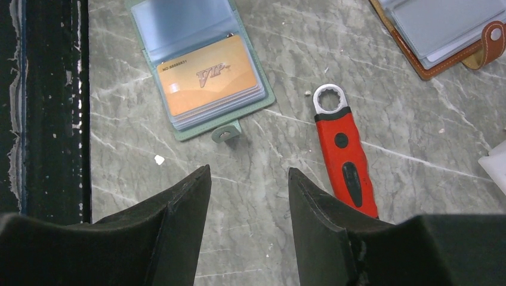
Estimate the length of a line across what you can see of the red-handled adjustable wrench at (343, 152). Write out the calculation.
Actual size ≈ 3.5 cm
Edges: (324, 158), (362, 148)
Apparent size = √((362 - 324)² + (158 - 148)²) = 39 px
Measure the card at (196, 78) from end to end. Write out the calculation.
Actual size ≈ 8.6 cm
Edges: (163, 91), (249, 59)
Apparent size = √((249 - 163)² + (91 - 59)²) = 92 px
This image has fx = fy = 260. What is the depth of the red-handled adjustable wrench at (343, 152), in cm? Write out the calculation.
Depth = focal length · actual size / apparent size = 260 · 3.5 / 39 = 23.3 cm
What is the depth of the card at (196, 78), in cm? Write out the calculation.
Depth = focal length · actual size / apparent size = 260 · 8.6 / 92 = 24.3 cm
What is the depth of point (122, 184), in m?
0.259
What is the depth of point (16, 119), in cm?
26.4
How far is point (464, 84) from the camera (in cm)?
24.5
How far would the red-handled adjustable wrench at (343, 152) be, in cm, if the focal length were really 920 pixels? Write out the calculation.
Depth = focal length · actual size / apparent size = 920 · 3.5 / 39 = 82.6 cm
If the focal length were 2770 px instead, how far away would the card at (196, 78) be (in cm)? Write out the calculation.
Depth = focal length · actual size / apparent size = 2770 · 8.6 / 92 = 258.9 cm
